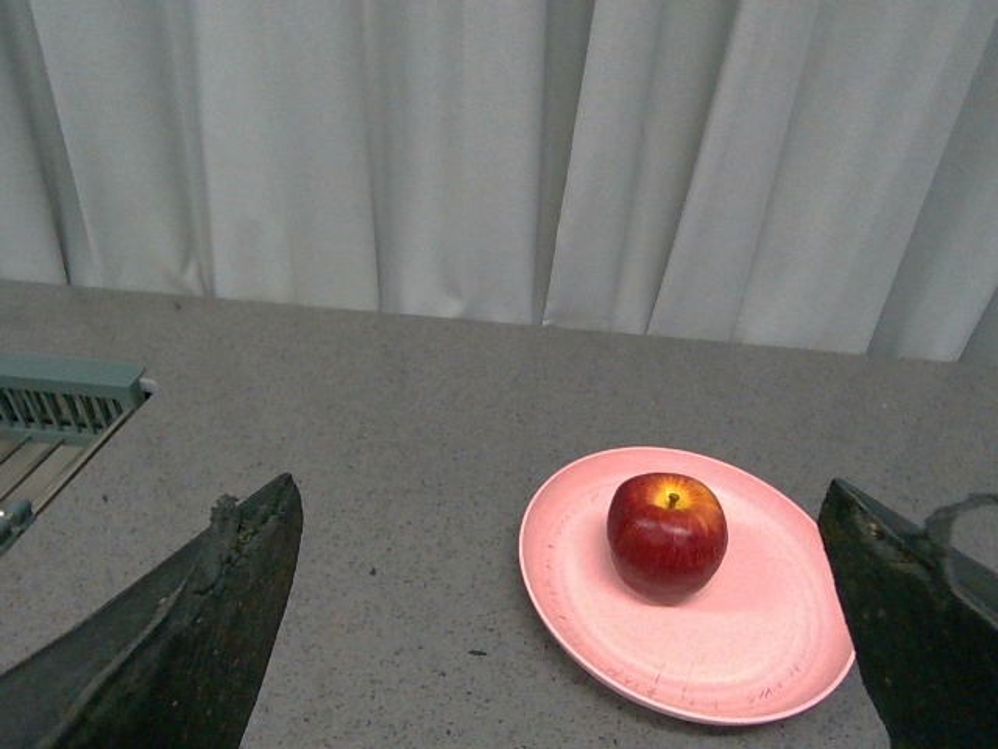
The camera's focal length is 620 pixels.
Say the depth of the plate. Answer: 0.395 m
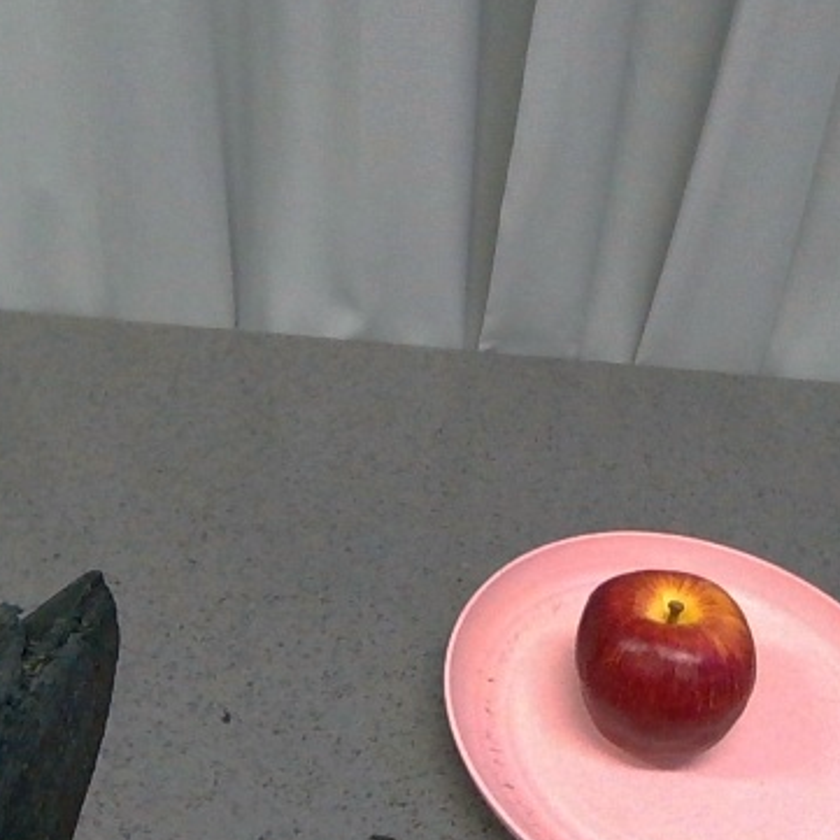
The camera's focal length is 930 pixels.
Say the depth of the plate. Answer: 0.394 m
